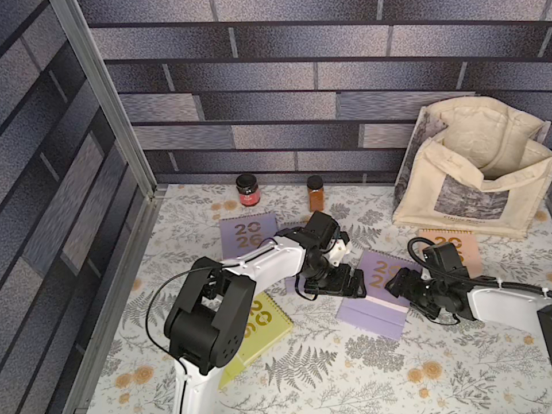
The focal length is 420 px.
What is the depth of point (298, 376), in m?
0.881
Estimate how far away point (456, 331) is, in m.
0.948
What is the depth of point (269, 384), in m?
0.873
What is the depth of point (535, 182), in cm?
92.9
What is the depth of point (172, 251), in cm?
108.5
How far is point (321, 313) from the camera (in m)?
0.973
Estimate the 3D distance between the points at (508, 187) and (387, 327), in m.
0.424
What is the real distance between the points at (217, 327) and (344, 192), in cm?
74.6
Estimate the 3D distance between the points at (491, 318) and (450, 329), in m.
0.304
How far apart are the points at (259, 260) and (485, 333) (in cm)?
58.8
